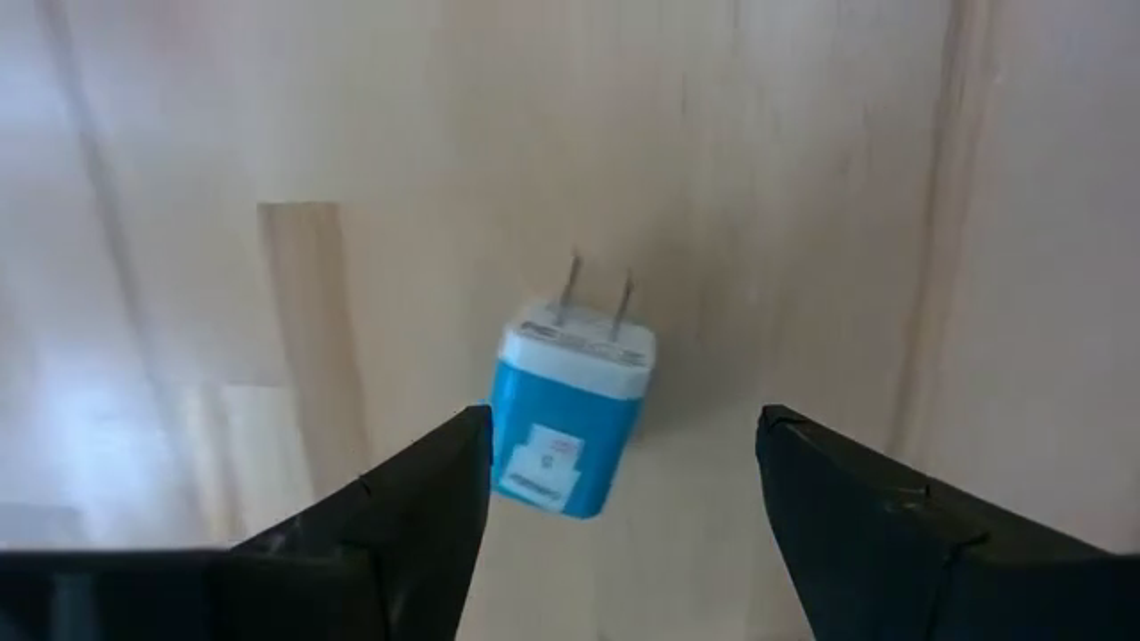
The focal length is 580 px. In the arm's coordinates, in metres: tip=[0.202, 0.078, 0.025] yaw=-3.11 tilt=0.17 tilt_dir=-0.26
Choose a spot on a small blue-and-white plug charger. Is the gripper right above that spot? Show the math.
Small blue-and-white plug charger: at (576, 355)
Where the gripper would land: (631, 409)
Offset right in the image: about -0.011 m
Offset up in the image: about 0.010 m
Image right, in the arm's axes = (cos(yaw), sin(yaw)) = (cos(-3.11), sin(-3.11)) = (-1.000, -0.032)
Image up, in the arm's axes = (-sin(yaw), cos(yaw)) = (0.032, -1.000)
Move = offset right * image right + offset up * image up = -0.011 * (-1.000, -0.032) + 0.010 * (0.032, -1.000) = (0.011, -0.010) m
Target = tip + move = (0.202, 0.078) + (0.011, -0.010) = (0.213, 0.068) m
Length of the move = sqrt(0.011^2 + (-0.010)^2) = 0.015 m
Lined up (within 0.02 m)? 0.015 < 0.02, so yes
